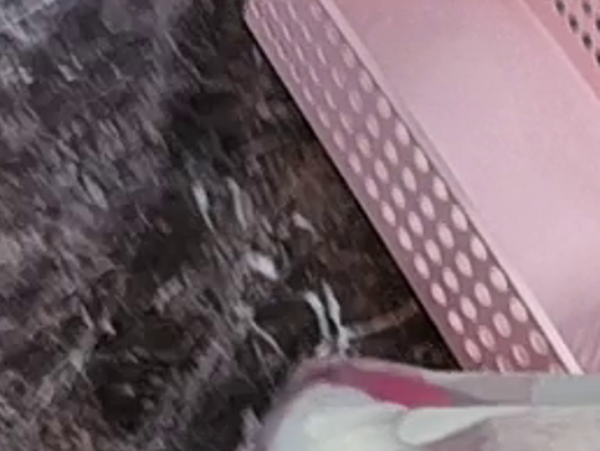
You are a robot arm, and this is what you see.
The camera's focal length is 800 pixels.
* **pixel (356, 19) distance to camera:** 45 cm
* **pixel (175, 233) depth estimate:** 36 cm
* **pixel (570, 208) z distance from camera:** 43 cm
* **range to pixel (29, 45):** 39 cm
